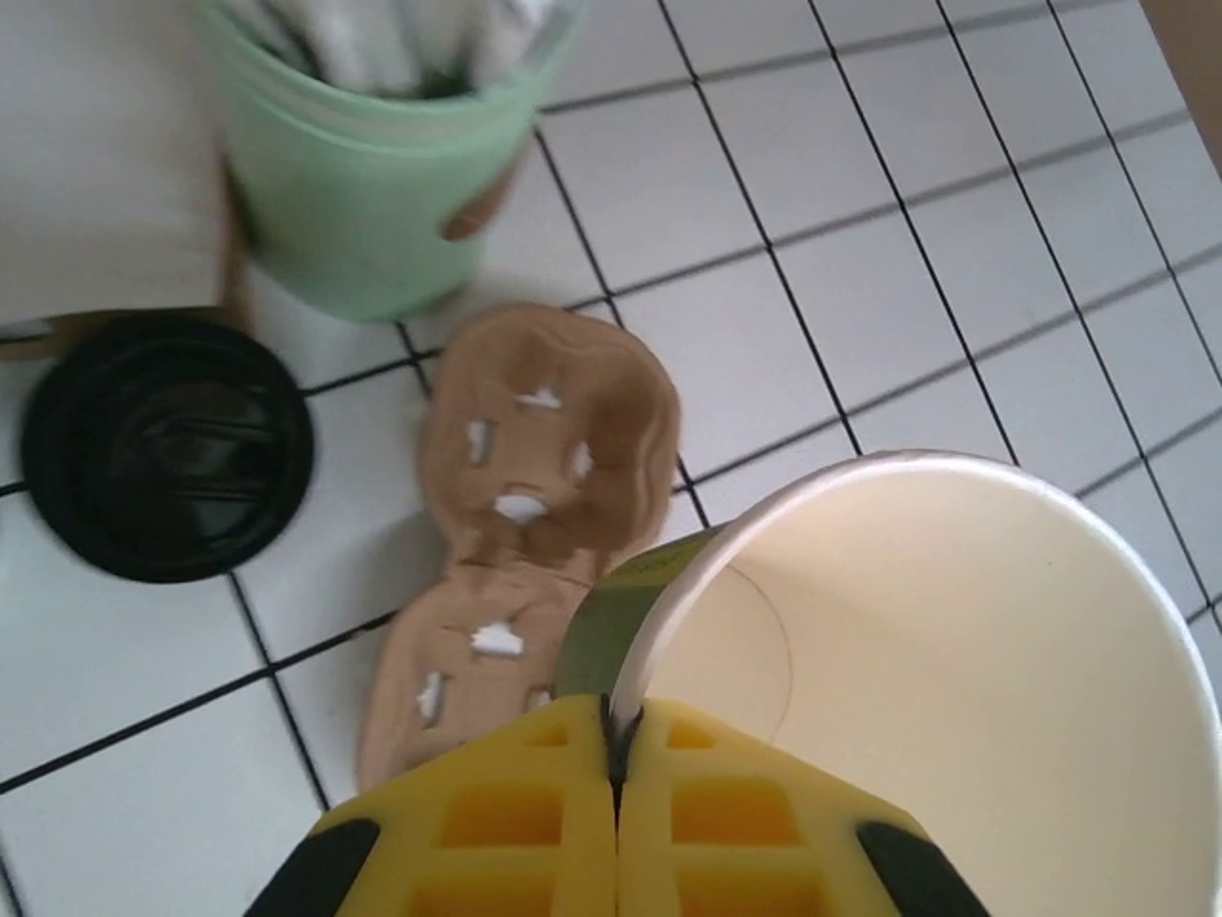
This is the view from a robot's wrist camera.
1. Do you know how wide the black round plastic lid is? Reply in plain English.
To fit around the black round plastic lid, the fingers should spread 9 cm.
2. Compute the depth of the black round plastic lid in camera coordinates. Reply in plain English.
In camera coordinates, the black round plastic lid has a depth of 28 cm.
